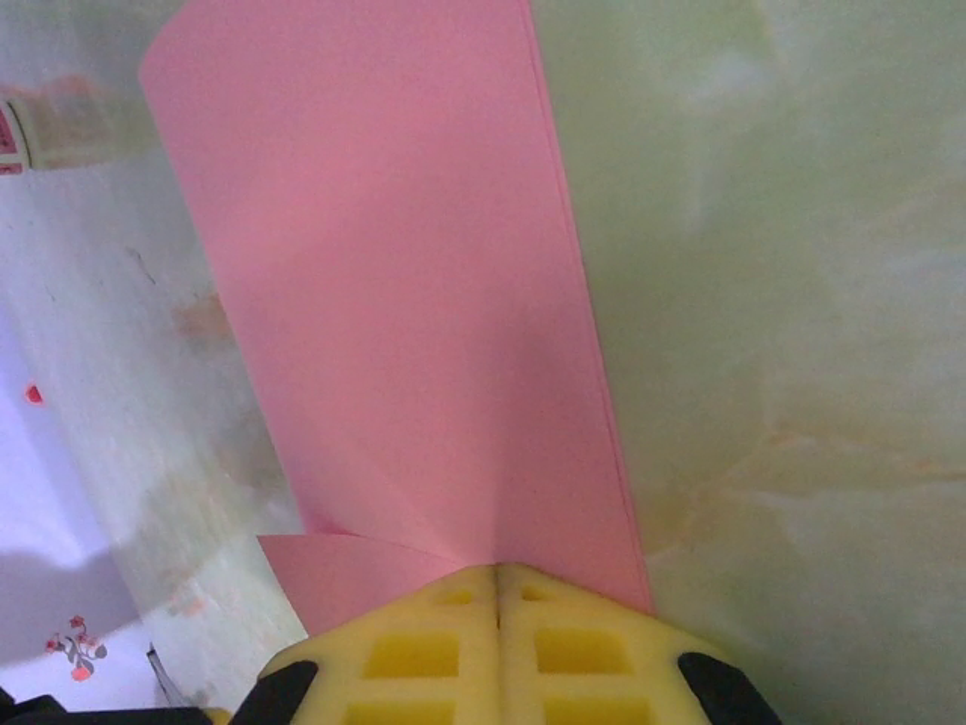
Where does the sheet at pixel (408,302) sit laterally compared with the fingertips, in mm? No need to be exact. Return JSON. Count left as positive.
Answer:
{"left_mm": 14}
What vertical jog, in the tool frame, puts the fingertips in line with the sheet at pixel (408,302), in mm? No need to be exact. Return JSON. Use signs: + is down.
Answer:
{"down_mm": -43}
how far ahead of the gripper tips is the sheet at pixel (408,302) along its axis
Use mm. No need to be exact. Return JSON.
Answer:
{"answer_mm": 15}
